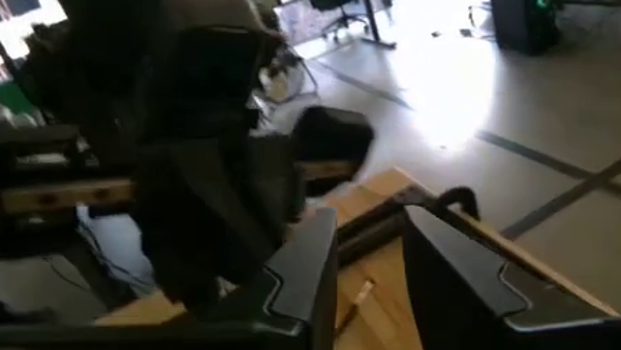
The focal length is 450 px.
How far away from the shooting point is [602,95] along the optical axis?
7.982 feet

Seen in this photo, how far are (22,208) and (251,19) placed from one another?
0.125m

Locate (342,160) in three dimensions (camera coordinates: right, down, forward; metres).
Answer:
(0.019, -0.009, 0.264)

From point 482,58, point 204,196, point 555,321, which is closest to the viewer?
point 555,321

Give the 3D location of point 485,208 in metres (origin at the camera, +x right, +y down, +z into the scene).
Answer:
(0.790, 0.151, 1.985)

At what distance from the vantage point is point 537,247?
169.4cm

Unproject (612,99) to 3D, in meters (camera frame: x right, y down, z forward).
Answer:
(1.684, -0.417, 2.374)

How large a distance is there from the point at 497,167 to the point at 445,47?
81.29 inches

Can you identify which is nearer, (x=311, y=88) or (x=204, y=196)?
(x=204, y=196)

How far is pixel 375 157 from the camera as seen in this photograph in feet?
8.906

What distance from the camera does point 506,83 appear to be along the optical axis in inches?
117.00

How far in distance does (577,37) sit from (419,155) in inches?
69.36

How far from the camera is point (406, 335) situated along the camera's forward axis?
547 millimetres

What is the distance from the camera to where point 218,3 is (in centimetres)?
20.8

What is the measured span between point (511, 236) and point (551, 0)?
7.229ft

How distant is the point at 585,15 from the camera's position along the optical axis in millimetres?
3351

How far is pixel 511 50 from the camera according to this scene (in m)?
3.397

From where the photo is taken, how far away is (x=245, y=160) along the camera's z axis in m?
0.214

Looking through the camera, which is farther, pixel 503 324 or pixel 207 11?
pixel 207 11

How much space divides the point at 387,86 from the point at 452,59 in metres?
0.601

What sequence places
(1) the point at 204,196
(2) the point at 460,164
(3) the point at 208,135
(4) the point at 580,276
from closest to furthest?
(1) the point at 204,196
(3) the point at 208,135
(4) the point at 580,276
(2) the point at 460,164

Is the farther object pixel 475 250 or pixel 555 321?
pixel 475 250

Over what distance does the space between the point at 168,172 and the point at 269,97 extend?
382.3cm
